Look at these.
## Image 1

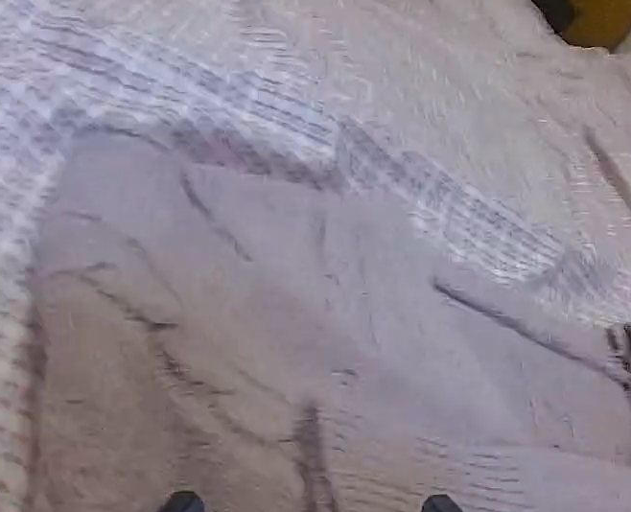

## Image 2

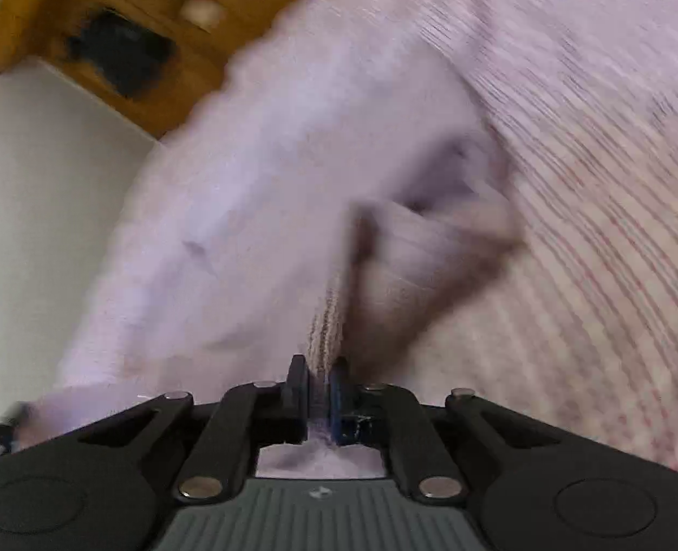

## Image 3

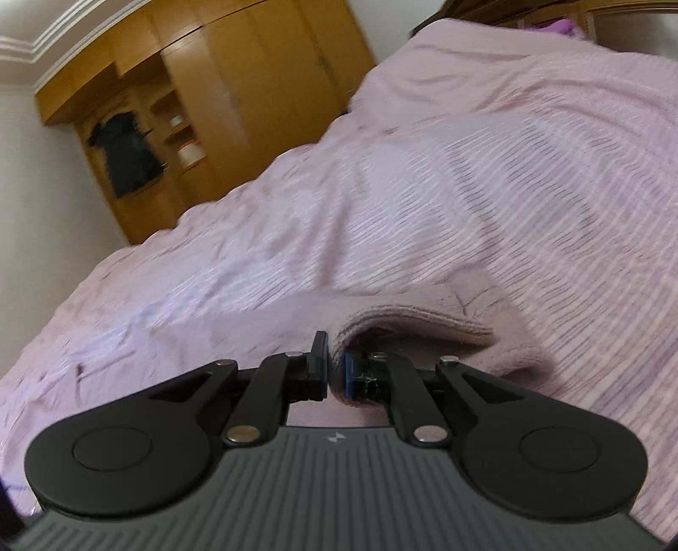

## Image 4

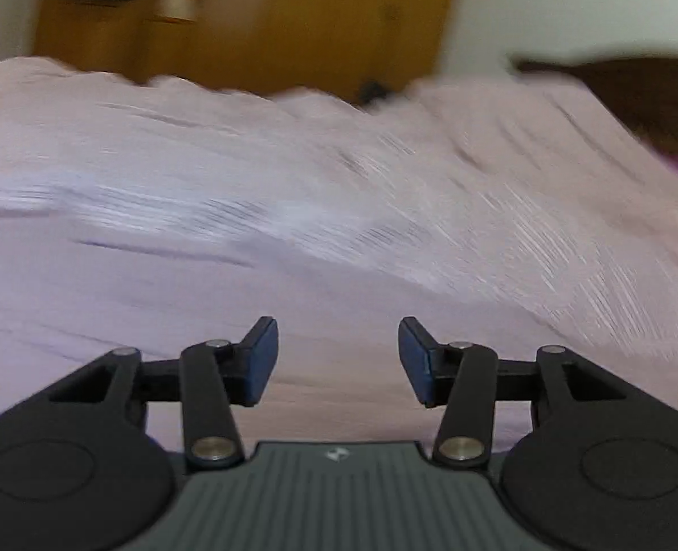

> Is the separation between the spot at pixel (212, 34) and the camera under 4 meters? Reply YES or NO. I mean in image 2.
YES
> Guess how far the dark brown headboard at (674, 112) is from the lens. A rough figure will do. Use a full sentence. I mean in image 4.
The z-distance from the camera to the dark brown headboard at (674, 112) is 1.0 meters.
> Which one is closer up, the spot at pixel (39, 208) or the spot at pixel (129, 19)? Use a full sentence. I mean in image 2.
For the spot at pixel (39, 208) versus the spot at pixel (129, 19), closer to the camera is the spot at pixel (39, 208).
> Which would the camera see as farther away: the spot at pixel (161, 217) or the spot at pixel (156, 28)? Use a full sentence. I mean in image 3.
Comparing the spot at pixel (161, 217) with the spot at pixel (156, 28), the object at greater depth is the spot at pixel (161, 217).
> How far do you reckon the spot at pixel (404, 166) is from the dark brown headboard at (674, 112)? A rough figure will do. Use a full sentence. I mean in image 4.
The actual distance between the spot at pixel (404, 166) and the dark brown headboard at (674, 112) is close to 1.1 meters.
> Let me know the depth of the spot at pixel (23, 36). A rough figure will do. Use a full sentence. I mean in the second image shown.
The camera depth at the spot at pixel (23, 36) is 2.3 meters.
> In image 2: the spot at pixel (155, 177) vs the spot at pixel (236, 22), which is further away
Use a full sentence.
Checking the spot at pixel (155, 177) against the spot at pixel (236, 22), the farther from the camera turns out to be the spot at pixel (236, 22).
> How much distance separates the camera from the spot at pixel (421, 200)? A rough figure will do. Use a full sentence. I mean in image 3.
Looking through the camera, the spot at pixel (421, 200) is about 0.3 meters away.
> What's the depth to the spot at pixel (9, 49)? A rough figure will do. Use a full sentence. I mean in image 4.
The estimated depth of the spot at pixel (9, 49) from the camera is 2.3 meters.
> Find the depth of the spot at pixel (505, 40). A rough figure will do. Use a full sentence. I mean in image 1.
The spot at pixel (505, 40) lies at roughly 1.2 meters from the camera.
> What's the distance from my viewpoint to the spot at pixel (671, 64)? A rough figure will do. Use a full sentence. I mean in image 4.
The distance from the camera to the spot at pixel (671, 64) is 1.0 meters.
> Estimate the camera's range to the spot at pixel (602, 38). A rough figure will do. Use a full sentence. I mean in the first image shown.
The distance from the camera to the spot at pixel (602, 38) is 2.8 meters.
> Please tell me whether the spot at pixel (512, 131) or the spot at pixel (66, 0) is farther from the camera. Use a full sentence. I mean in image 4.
Comparing the spot at pixel (66, 0) and the spot at pixel (512, 131), the more distant object is the spot at pixel (66, 0).
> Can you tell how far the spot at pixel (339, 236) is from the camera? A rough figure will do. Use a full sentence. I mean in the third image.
The spot at pixel (339, 236) has a depth from the camera of 0.4 meters.
